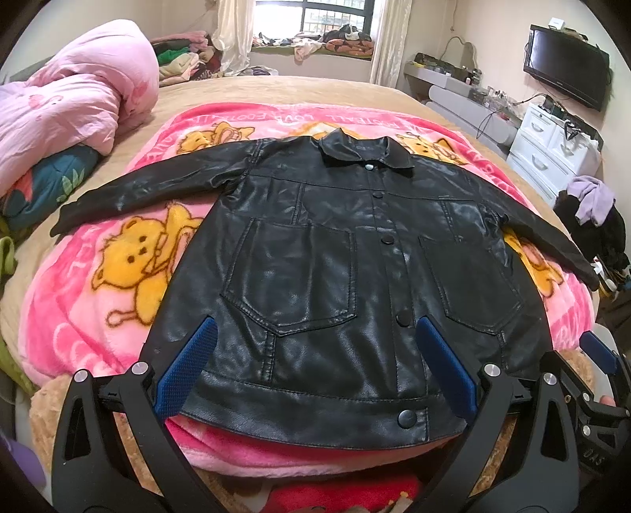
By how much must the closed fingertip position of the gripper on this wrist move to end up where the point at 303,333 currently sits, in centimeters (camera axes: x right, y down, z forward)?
(-1.0, 3.4, 6.6)

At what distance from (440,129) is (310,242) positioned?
746 mm

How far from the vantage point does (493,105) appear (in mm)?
1373

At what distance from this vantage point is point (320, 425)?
0.145 m

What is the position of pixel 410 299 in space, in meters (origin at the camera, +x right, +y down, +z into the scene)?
(0.097, 0.049, 0.233)

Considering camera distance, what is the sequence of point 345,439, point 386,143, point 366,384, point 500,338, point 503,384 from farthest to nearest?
point 386,143 > point 500,338 > point 366,384 > point 345,439 > point 503,384

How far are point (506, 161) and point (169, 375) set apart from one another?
1.925 metres

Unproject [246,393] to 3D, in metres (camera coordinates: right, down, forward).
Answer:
(-0.052, 0.107, 0.155)

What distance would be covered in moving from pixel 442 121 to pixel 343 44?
2108mm

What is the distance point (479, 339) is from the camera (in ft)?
0.645

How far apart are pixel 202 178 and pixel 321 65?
2798 millimetres

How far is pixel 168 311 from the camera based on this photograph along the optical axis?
187 millimetres

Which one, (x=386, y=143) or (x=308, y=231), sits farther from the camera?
(x=386, y=143)

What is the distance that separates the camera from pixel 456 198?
1.248ft

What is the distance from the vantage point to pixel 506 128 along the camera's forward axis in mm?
1122

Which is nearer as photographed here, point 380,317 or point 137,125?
point 380,317

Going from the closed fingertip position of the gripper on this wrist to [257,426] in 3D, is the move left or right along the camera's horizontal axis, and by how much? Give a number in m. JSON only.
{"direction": "left", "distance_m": 0.041}

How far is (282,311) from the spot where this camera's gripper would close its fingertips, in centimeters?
8.6

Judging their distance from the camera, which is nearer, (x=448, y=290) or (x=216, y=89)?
(x=448, y=290)

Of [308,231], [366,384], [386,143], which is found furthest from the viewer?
[386,143]

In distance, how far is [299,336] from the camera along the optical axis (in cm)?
19.5

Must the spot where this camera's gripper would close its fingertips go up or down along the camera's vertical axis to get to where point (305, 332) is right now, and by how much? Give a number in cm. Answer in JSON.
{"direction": "down", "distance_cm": 3.4}

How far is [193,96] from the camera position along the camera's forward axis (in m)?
0.949

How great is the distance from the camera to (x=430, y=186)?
41.0 cm

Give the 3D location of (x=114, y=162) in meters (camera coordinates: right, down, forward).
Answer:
(-0.566, -0.250, 0.476)

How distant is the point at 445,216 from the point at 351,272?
0.716 ft

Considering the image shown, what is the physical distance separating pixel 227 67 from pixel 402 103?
6.458 feet
